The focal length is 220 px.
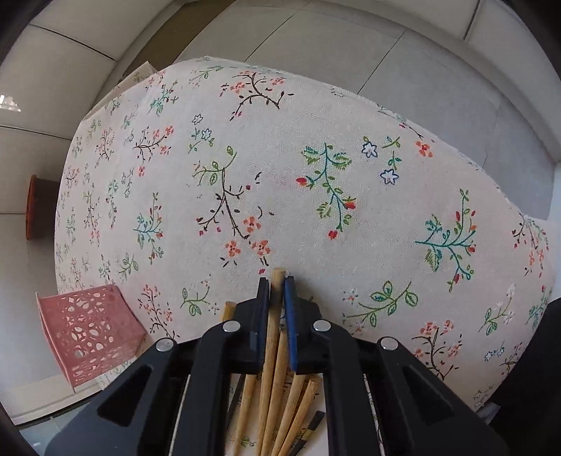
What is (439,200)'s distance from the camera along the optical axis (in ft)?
0.310

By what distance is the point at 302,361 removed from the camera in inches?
2.70

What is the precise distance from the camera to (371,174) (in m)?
0.107

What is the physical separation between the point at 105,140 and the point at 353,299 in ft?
1.038

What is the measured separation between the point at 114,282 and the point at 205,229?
149 millimetres

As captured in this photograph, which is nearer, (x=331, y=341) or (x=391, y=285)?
(x=331, y=341)

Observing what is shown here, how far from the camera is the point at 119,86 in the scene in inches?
9.39

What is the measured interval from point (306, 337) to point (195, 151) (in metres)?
0.140

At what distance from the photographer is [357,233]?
0.111 meters

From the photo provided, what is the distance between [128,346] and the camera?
0.152 meters

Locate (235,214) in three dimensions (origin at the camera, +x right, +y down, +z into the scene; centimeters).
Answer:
(-2.6, -1.1, 13.3)

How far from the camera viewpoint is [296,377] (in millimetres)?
119

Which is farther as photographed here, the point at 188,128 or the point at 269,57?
the point at 269,57

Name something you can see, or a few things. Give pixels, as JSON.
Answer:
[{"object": "tan wooden chopstick", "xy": [272, 337]}]

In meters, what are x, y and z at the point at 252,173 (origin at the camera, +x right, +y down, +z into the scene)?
(-0.015, -0.036, 0.129)

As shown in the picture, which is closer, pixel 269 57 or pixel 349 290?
pixel 349 290

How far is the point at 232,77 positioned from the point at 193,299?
0.561 feet

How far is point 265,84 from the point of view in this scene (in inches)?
4.90
